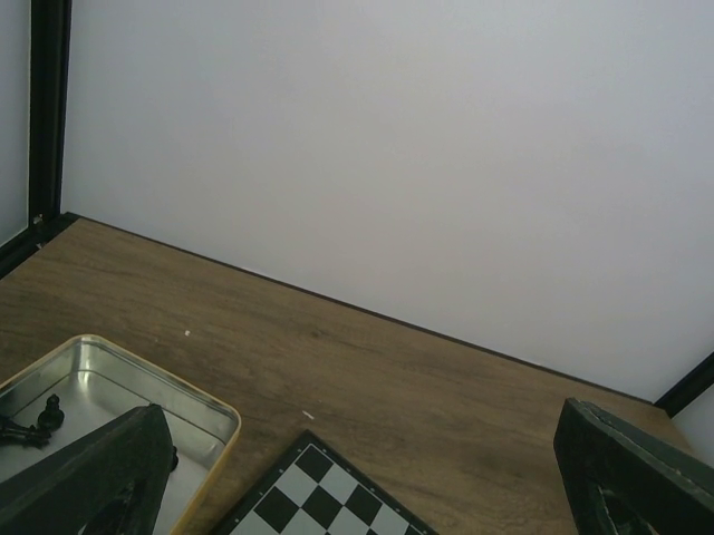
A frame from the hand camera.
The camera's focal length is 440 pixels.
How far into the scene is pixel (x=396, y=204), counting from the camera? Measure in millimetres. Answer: Around 664mm
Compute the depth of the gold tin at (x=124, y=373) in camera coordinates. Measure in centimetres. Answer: Around 42.4cm
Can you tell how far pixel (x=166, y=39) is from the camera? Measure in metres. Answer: Around 0.544m
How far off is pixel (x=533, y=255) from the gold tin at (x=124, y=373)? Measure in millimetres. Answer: Around 606mm
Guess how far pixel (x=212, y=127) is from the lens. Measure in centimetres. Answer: Around 60.1cm
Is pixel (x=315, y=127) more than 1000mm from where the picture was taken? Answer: No
